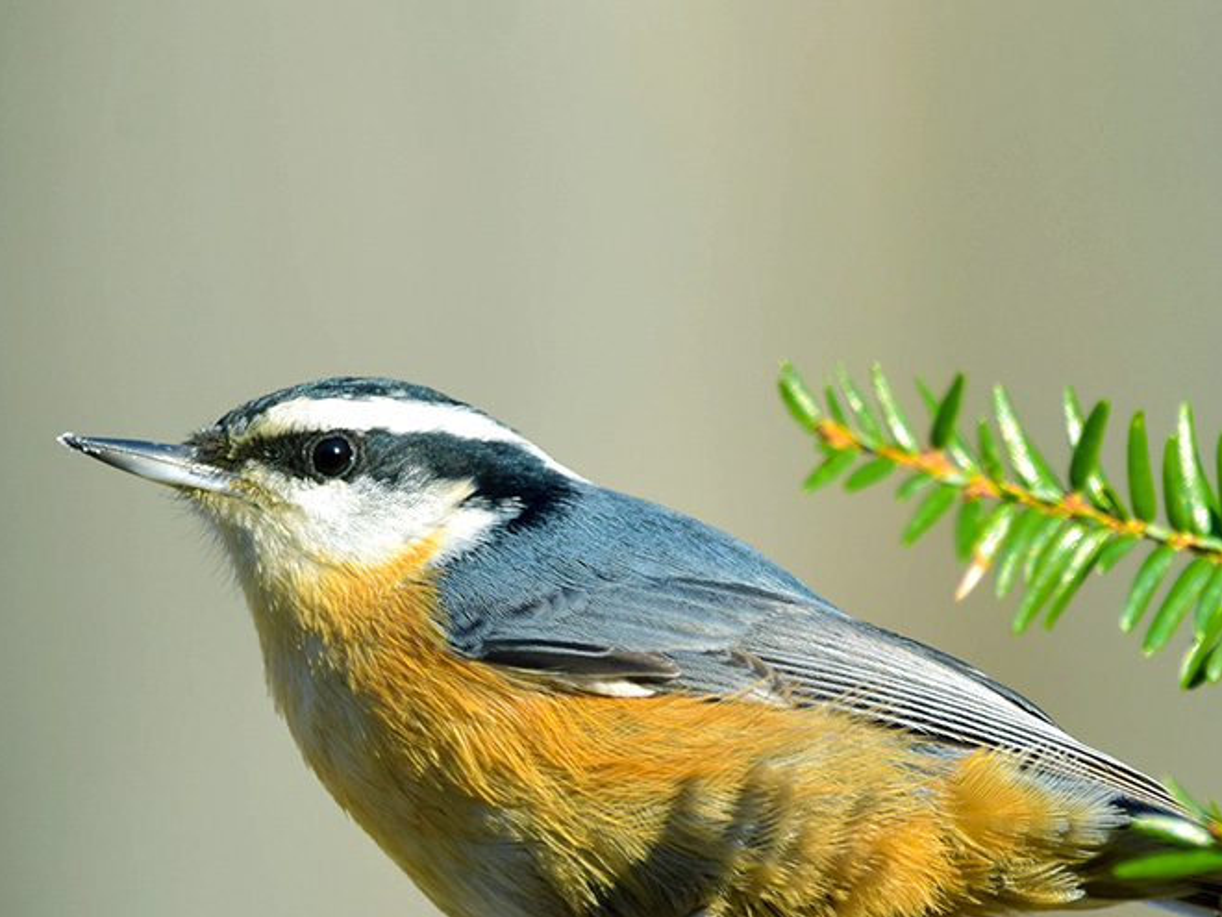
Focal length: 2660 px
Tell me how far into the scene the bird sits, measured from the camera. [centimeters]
Seen from the camera, the bird lies at a depth of 22.7cm.

